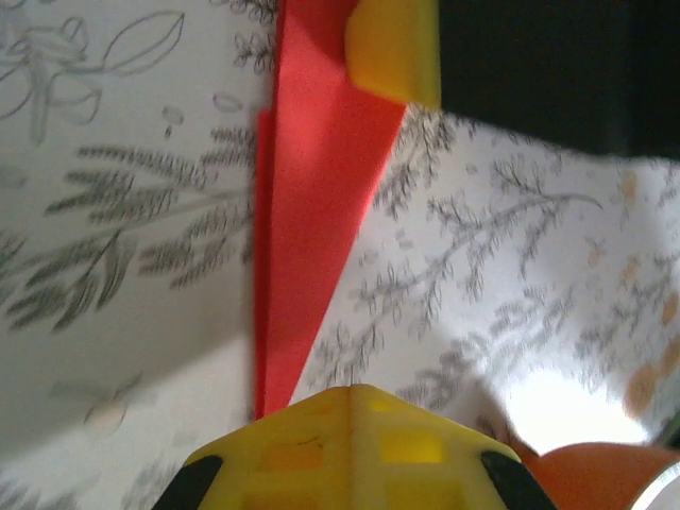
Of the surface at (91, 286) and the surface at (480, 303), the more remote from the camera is the surface at (480, 303).
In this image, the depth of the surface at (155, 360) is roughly ten centimetres.
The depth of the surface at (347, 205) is twelve centimetres.
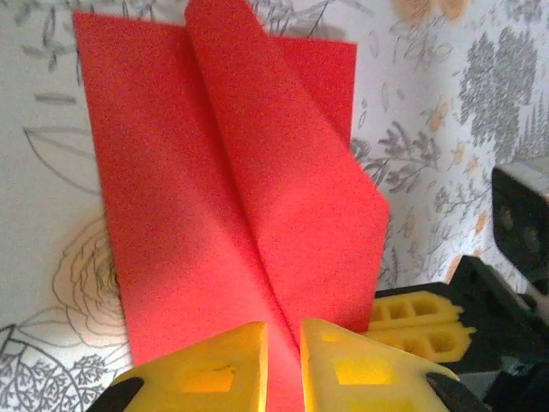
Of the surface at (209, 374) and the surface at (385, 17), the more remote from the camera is the surface at (385, 17).
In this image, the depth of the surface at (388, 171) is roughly eighteen centimetres.
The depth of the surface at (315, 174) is twelve centimetres.
